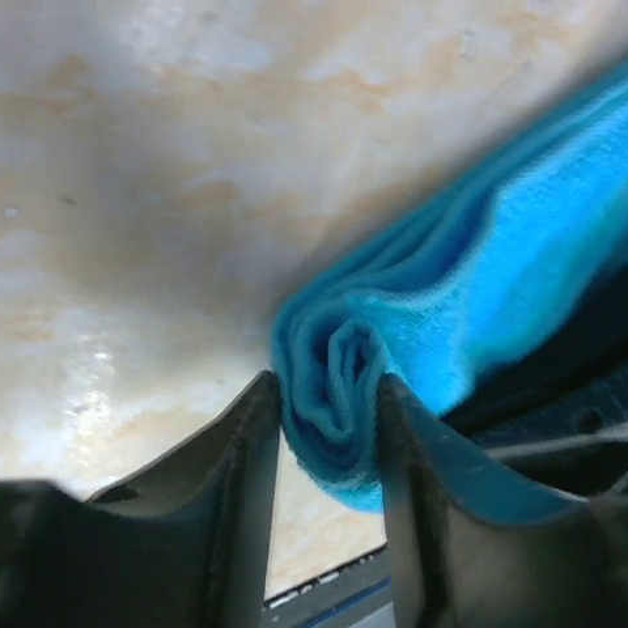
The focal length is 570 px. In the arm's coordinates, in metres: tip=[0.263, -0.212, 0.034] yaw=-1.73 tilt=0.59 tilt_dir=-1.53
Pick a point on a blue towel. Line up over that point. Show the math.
Blue towel: at (454, 293)
Going straight down, the gripper lands at: (327, 387)
Gap right in the picture ≈ 0.039 m
Gap up in the picture ≈ 0.016 m
Picture right, in the arm's axes = (cos(yaw), sin(yaw)) = (cos(-1.73), sin(-1.73)) = (-0.159, -0.987)
Picture up, in the arm's axes = (-sin(yaw), cos(yaw)) = (0.987, -0.159)
Move = gap right * picture right + gap up * picture up = 0.039 * (-0.159, -0.987) + 0.016 * (0.987, -0.159) = (0.010, -0.041) m
New position = tip + move = (0.263, -0.212) + (0.010, -0.041) = (0.273, -0.253) m
Distance to move = sqrt(0.010^2 + (-0.041)^2) = 0.042 m
Lined up already (within 0.02 m)? 0.042 >= 0.02, so no
